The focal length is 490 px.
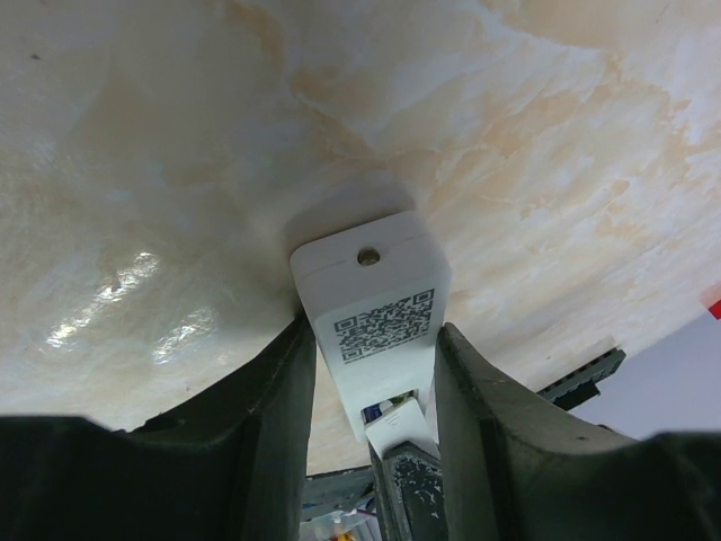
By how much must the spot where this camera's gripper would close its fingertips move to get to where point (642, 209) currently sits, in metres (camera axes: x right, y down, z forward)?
(0.115, -0.045, 0.052)

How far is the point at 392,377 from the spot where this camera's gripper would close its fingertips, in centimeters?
1.8

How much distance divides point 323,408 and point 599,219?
0.487 ft

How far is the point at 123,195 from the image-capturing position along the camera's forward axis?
0.267 feet

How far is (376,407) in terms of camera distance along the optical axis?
187mm

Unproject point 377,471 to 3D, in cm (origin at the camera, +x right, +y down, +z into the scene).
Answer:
(0.8, 8.9, 21.5)

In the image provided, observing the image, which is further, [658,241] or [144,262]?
[658,241]

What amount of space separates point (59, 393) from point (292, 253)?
0.069 m

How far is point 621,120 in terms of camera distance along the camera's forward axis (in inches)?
5.23

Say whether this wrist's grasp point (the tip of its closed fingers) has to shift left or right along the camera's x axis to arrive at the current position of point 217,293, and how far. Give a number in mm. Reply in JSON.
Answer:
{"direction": "left", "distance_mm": 38}

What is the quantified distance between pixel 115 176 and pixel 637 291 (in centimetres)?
35.0

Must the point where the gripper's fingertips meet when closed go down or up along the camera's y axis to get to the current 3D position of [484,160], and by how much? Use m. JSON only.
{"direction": "up", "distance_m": 0.047}

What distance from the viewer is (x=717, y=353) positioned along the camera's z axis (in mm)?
732

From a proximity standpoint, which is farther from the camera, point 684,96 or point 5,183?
point 684,96

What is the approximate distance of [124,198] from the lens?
82mm

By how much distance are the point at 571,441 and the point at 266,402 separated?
49 millimetres

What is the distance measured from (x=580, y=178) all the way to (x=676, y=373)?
0.760 metres

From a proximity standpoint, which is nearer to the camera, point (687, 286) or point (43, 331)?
point (43, 331)

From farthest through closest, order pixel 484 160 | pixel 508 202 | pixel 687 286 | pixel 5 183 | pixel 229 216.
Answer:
pixel 687 286 > pixel 508 202 > pixel 484 160 > pixel 229 216 > pixel 5 183

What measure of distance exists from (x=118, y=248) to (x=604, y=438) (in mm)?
86

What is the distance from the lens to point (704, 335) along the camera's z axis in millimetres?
745

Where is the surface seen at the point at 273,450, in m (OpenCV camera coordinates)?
(-0.015, 0.030, 0.082)

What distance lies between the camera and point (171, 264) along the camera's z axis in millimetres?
101

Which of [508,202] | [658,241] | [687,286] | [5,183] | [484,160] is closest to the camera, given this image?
[5,183]

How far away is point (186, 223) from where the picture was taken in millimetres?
93

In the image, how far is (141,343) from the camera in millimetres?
120

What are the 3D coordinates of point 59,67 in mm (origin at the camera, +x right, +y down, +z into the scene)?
(-38, -25, 61)
